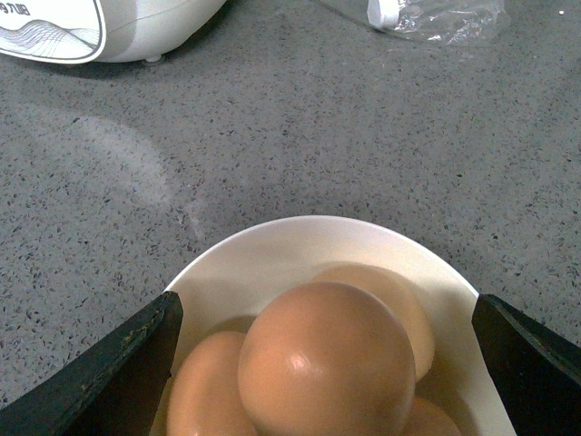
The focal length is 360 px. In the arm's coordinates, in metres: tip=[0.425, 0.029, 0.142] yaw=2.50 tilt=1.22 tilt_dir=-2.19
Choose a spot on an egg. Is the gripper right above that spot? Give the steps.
Egg: pixel (325, 367)
Spot straight below the gripper: (319, 303)
Error right in the picture ≈ 0.000 m
Error up in the picture ≈ -0.021 m
Picture right, in the arm's axes = (cos(yaw), sin(yaw)) = (cos(2.50), sin(2.50)) = (-0.801, 0.598)
Picture up, in the arm's axes = (-sin(yaw), cos(yaw)) = (-0.598, -0.801)
Move = error right × picture right + error up × picture up = 0.000 × (-0.801, 0.598) + (-0.021) × (-0.598, -0.801) = (0.013, 0.017) m
Goal = tip + move = (0.425, 0.029) + (0.013, 0.017) = (0.438, 0.046) m
Distance to move = √(0.013² + 0.017²) = 0.021 m
Lined up (within 0.02 m)? 0.021 ≥ 0.02, so no
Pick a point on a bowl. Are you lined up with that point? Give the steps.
Bowl: pixel (224, 288)
Spot straight below the gripper: (319, 303)
Error right in the picture ≈ -0.034 m
Error up in the picture ≈ 0.018 m
Picture right, in the arm's axes = (cos(yaw), sin(yaw)) = (cos(2.50), sin(2.50)) = (-0.801, 0.598)
Picture up, in the arm's axes = (-sin(yaw), cos(yaw)) = (-0.598, -0.801)
Move = error right × picture right + error up × picture up = -0.034 × (-0.801, 0.598) + 0.018 × (-0.598, -0.801) = (0.016, -0.035) m
Goal = tip + move = (0.425, 0.029) + (0.016, -0.035) = (0.441, -0.006) m
Distance to move = √(0.016² + (-0.035)²) = 0.038 m
Lined up (within 0.02 m)? 0.038 ≥ 0.02, so no
